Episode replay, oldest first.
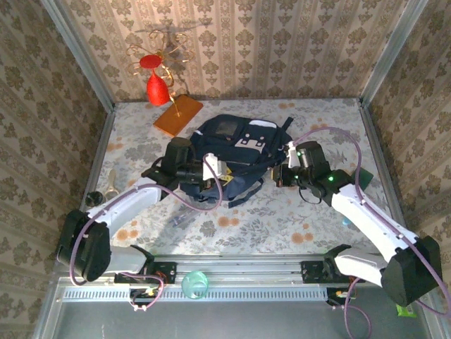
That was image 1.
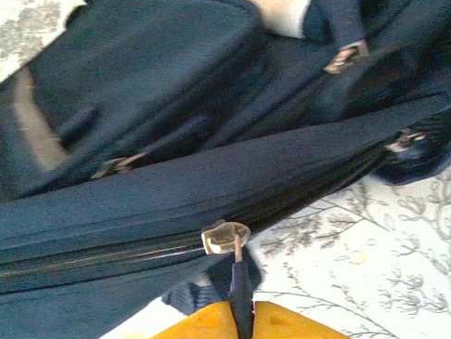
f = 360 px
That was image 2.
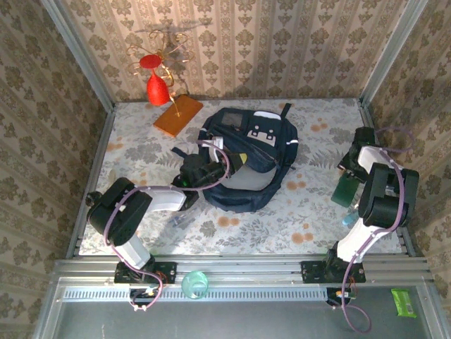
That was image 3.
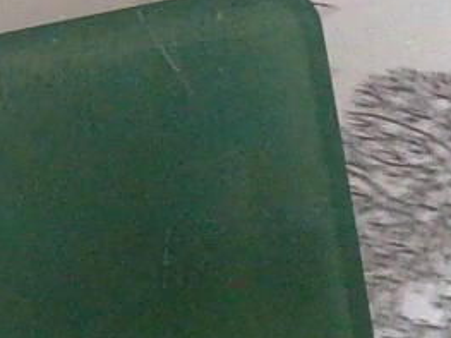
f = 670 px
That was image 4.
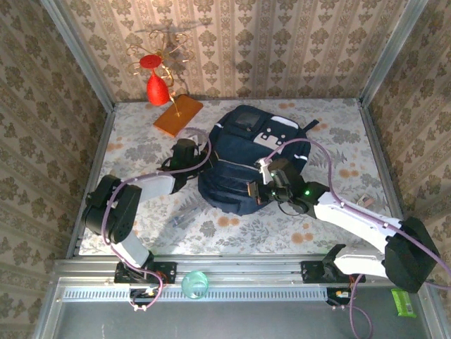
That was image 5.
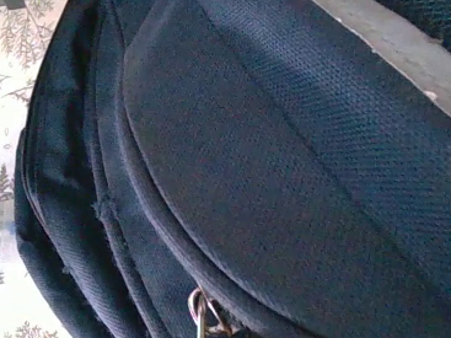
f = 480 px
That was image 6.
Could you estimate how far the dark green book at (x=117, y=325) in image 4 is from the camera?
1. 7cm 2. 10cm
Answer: 2
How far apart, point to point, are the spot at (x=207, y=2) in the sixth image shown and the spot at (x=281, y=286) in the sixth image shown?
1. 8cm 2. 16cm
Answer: 1
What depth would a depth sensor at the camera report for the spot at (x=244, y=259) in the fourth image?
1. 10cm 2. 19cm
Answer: 1
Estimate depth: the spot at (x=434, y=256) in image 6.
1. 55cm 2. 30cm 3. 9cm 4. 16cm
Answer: 3
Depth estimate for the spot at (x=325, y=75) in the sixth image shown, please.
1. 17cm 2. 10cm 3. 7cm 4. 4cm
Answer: 2
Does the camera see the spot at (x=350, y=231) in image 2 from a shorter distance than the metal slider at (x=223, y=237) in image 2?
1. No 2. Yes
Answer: 1
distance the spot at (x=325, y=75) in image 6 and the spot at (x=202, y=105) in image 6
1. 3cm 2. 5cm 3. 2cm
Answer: 1
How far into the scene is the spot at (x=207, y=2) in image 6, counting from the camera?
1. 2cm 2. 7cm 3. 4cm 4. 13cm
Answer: 4
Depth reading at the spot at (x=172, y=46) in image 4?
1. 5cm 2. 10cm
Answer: 2
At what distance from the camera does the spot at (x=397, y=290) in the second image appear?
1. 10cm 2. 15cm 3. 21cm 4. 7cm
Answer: 3
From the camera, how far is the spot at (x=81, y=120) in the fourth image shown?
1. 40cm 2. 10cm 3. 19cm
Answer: 2
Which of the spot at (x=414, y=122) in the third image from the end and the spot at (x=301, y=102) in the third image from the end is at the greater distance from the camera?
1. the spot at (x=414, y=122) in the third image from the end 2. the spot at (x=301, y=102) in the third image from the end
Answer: 1
